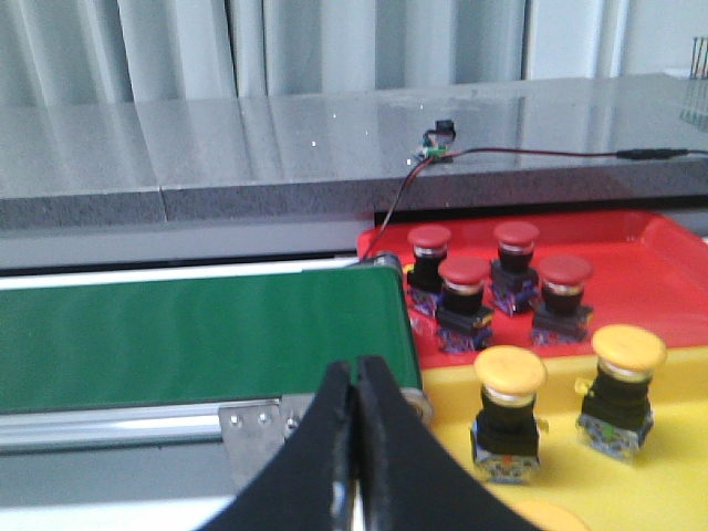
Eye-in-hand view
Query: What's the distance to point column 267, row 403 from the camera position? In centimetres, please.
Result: The distance from the camera to point column 267, row 403 is 29.3 centimetres.
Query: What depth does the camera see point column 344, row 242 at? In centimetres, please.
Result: Along the camera's viewing axis, point column 344, row 242 is 61.3 centimetres out.
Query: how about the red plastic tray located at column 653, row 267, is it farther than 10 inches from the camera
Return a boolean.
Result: true
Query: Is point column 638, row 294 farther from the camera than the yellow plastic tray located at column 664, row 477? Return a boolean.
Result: true
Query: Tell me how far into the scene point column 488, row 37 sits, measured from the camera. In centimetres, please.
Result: Looking through the camera, point column 488, row 37 is about 116.6 centimetres away.
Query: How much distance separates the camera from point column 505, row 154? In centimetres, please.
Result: The estimated depth of point column 505, row 154 from the camera is 60.9 centimetres.
